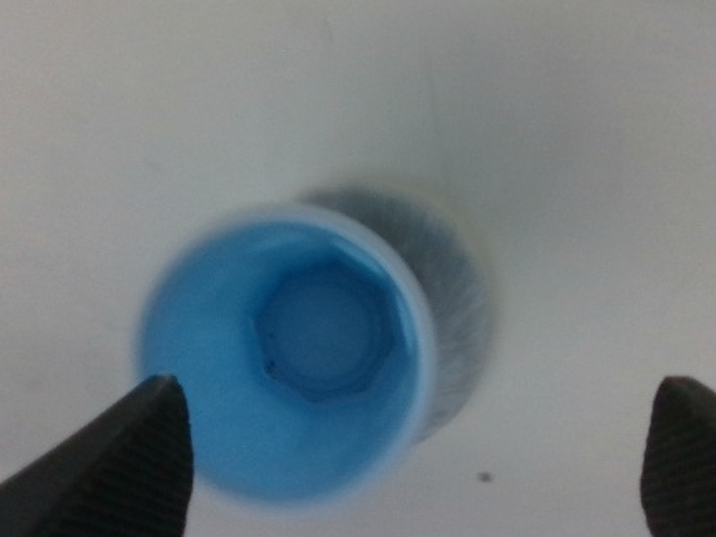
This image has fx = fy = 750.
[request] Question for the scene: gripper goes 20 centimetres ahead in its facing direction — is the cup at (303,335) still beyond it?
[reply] no
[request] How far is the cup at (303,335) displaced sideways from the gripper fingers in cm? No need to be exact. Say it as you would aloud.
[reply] three centimetres left
